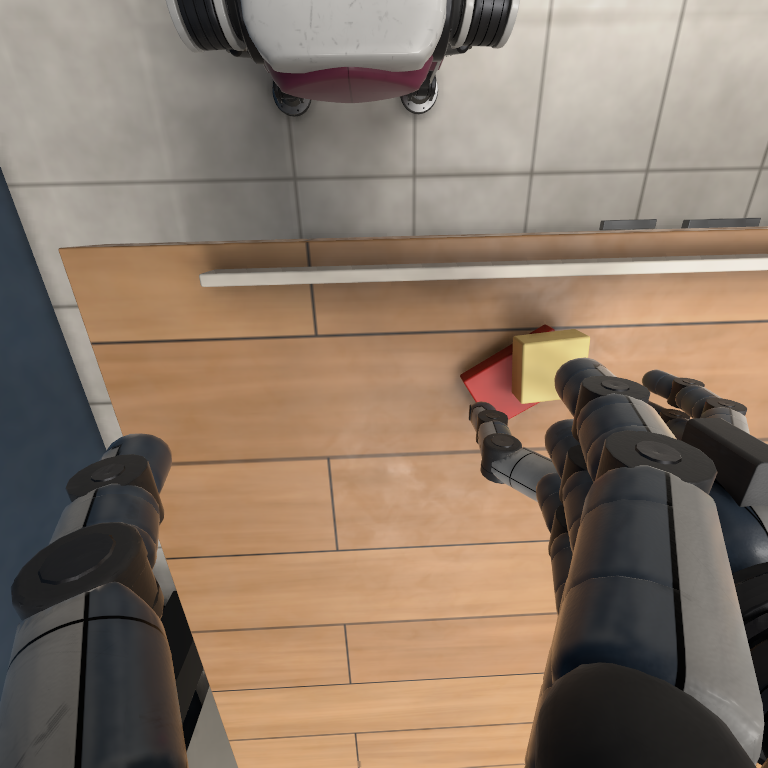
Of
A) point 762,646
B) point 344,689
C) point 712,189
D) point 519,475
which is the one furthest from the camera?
point 712,189

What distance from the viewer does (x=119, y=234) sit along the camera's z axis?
1070 millimetres

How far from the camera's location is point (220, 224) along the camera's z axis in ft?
3.51

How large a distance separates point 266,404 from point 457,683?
20.19 inches

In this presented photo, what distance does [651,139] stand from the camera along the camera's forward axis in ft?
3.36

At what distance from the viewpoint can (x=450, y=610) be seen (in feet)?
1.60

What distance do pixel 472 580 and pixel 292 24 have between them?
29.01 inches

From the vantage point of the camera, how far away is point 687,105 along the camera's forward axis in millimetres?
997

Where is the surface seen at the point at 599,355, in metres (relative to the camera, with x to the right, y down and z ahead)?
(0.204, -0.027, 0.354)

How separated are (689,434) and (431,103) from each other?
43.06 inches

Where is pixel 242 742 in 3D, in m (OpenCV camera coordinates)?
(-0.224, 0.567, 0.593)

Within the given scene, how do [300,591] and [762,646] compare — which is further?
[300,591]

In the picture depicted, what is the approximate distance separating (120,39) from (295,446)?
116.7 cm

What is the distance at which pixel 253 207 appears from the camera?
1055mm

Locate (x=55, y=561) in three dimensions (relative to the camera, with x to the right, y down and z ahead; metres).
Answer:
(-0.066, 0.036, 0.076)

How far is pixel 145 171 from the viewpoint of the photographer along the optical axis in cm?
101.1

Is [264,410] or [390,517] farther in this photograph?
[390,517]

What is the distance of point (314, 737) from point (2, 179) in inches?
58.49

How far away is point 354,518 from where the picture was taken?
1.383ft

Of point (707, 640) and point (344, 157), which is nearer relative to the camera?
point (707, 640)

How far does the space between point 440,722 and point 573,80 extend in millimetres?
1426

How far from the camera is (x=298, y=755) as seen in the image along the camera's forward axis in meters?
0.61

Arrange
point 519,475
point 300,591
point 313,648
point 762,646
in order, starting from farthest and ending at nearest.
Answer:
1. point 313,648
2. point 300,591
3. point 519,475
4. point 762,646
